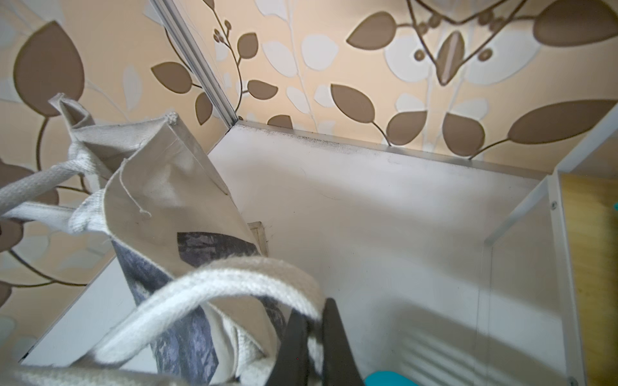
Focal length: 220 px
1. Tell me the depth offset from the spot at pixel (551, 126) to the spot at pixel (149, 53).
16.4 cm
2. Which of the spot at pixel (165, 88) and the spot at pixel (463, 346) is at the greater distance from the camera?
the spot at pixel (165, 88)
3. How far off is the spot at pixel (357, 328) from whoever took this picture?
30.8 cm
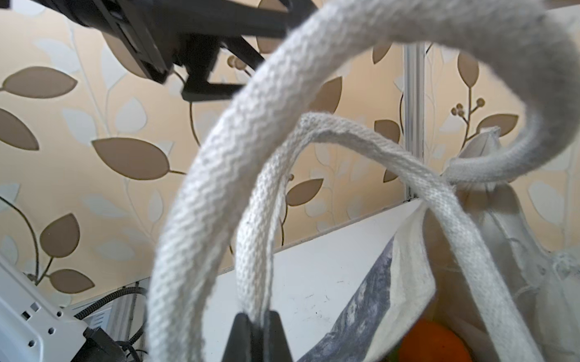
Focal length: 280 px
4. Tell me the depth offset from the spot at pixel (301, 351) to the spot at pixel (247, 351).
-36.9 cm
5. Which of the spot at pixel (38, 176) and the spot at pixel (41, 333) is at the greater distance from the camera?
the spot at pixel (38, 176)
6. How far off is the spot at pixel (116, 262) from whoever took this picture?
59.8 cm
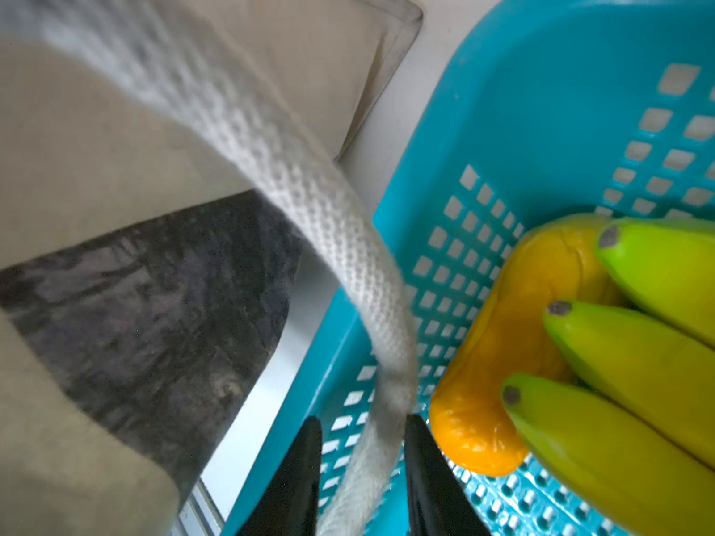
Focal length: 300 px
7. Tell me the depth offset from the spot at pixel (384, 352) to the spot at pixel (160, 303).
2.4 cm
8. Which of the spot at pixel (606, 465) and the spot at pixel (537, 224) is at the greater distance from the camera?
the spot at pixel (537, 224)
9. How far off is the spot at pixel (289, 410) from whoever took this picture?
11.5 cm
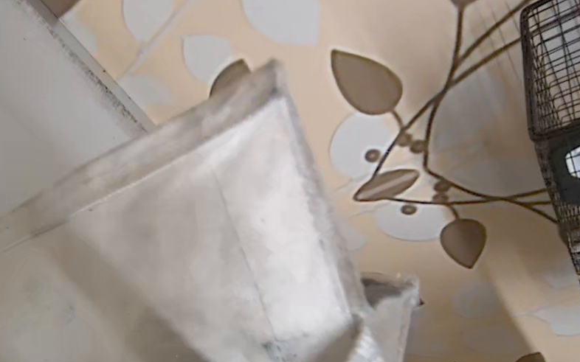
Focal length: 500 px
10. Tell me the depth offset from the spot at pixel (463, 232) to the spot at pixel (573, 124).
-28.1 cm
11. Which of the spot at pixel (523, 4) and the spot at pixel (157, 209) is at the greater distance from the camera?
the spot at pixel (523, 4)
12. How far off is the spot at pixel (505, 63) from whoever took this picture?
51.4 cm
